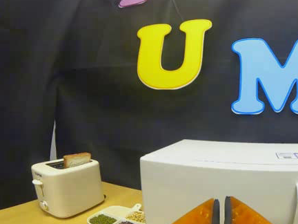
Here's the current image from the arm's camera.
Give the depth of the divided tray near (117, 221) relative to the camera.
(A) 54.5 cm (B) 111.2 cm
A
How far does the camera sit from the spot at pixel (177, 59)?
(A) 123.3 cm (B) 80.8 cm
B
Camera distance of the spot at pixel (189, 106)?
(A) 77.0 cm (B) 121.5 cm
A
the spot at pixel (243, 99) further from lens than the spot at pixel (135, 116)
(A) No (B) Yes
A
